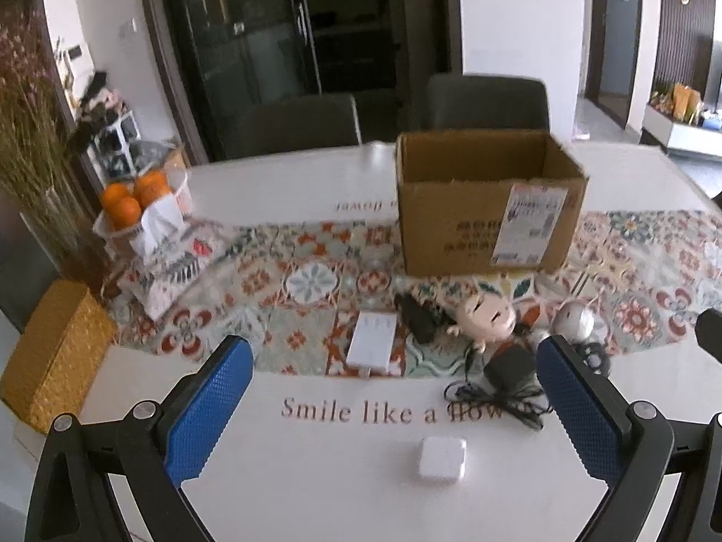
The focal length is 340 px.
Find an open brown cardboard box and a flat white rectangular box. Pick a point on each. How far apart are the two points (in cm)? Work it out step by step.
Open brown cardboard box: at (487, 202), depth ≈ 39.0 cm
Flat white rectangular box: at (373, 337), depth ≈ 39.8 cm
Offset in the image plane ≈ 20.9 cm
Depth offset = 39.8 − 39.0 = 0.8 cm
Distance = √(offset in the image plane² + depth offset²) = √(20.9² + 0.8²) = 20.9 cm
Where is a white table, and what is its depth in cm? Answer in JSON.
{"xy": [342, 521], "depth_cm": 24.9}
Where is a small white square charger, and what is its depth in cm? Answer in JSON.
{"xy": [441, 459], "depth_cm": 27.0}
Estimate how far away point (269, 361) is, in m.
0.397
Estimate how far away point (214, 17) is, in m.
1.328
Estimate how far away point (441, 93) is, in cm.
91.4
